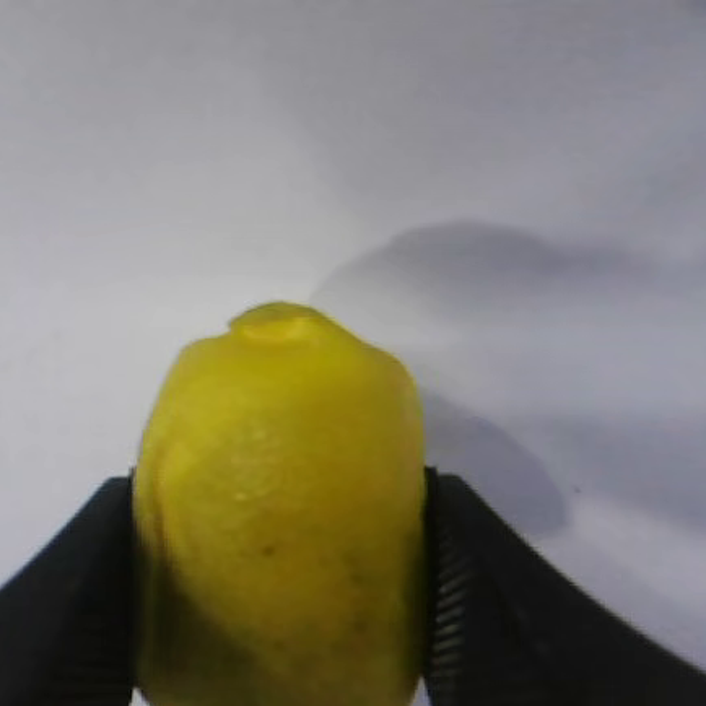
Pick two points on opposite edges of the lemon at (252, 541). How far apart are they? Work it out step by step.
True size ≈ 3.6 cm
Opposite edges: (139, 543), (422, 540)
Size in the image = √((422 − 139)² + (543 − 540)²) = 283 px
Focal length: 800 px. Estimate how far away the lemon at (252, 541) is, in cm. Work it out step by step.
Distance = focal length × true size ÷ size in the image = 800 × 3.6 ÷ 283 = 10.2 cm
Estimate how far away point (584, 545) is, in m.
0.158
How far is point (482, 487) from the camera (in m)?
0.155
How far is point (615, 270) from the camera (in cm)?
14.3
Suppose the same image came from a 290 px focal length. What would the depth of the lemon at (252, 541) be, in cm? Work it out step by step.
Distance = focal length × true size ÷ size in the image = 290 × 3.6 ÷ 283 = 3.7 cm
